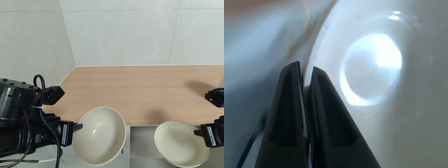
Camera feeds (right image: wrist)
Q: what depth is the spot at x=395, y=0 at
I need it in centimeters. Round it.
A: 16
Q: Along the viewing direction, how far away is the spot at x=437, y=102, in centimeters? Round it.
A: 19
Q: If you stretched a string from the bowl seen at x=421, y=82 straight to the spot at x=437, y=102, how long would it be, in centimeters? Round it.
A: 2
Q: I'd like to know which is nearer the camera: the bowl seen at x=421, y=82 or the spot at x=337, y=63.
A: spot at x=337, y=63
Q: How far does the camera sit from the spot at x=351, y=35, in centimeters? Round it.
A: 16
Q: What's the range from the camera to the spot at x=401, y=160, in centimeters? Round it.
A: 18
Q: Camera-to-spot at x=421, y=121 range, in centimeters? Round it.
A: 19
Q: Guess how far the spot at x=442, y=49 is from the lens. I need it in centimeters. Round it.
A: 19
